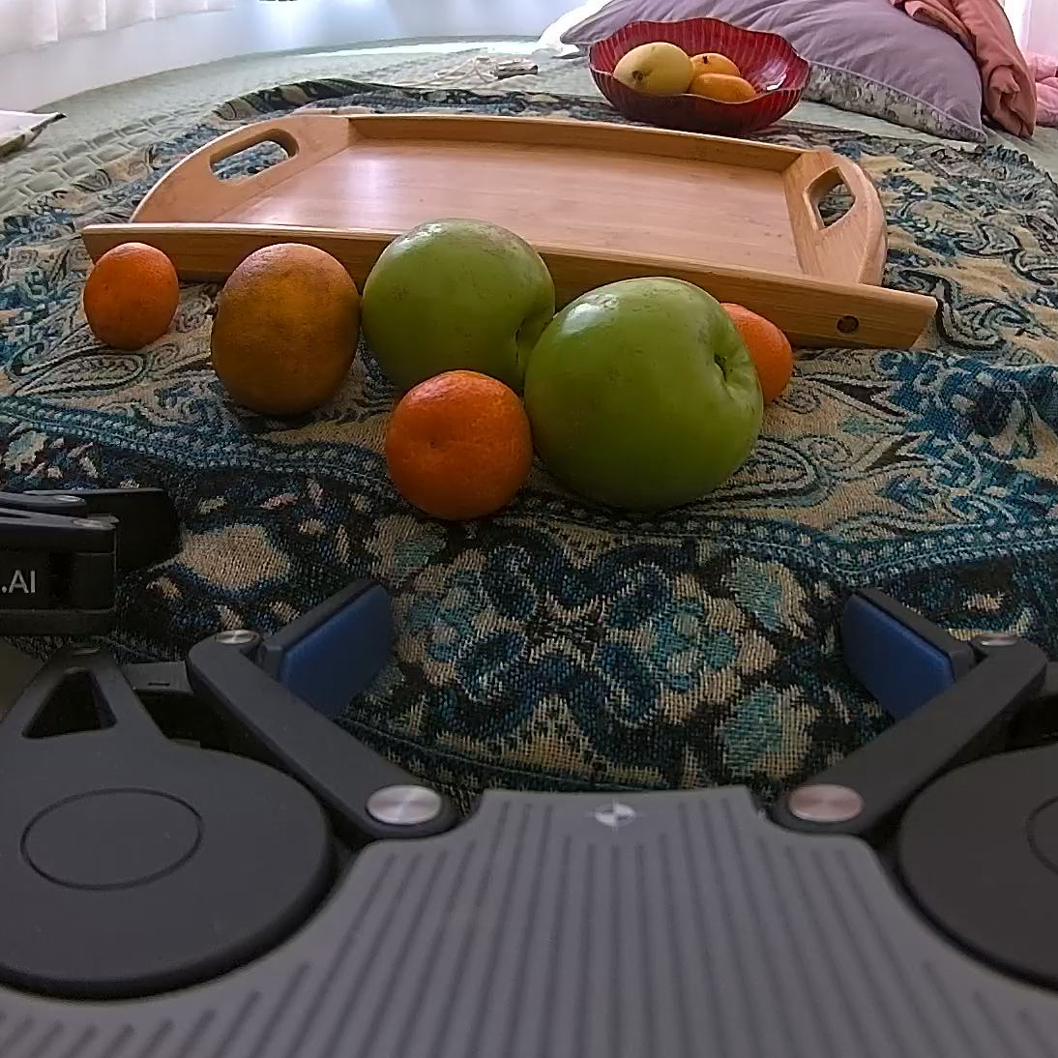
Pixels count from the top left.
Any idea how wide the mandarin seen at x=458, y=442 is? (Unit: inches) 1.4 in, roughly.
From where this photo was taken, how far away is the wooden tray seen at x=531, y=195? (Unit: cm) The camera is 36.8 cm from the wooden tray seen at x=531, y=195.
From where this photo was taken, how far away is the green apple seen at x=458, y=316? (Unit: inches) Around 7.5 in.
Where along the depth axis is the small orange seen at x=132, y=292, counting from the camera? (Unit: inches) 8.5 in.
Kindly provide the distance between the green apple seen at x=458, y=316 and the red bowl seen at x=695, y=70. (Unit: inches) My estimate is 22.4 in.
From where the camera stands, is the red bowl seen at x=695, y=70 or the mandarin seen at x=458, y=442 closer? Looks like the mandarin.
